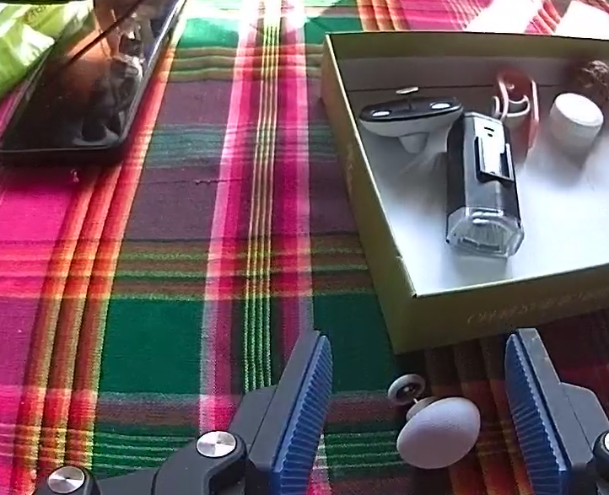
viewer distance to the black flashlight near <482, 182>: 19 centimeters.
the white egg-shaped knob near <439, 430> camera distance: 13 centimeters.
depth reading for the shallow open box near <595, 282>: 15 centimeters.
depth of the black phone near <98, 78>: 25 centimeters.
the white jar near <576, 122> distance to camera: 22 centimeters.
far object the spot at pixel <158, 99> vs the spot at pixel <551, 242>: The spot at pixel <158, 99>.
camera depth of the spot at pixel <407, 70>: 25 centimeters.
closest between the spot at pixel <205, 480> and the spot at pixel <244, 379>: The spot at pixel <205, 480>.
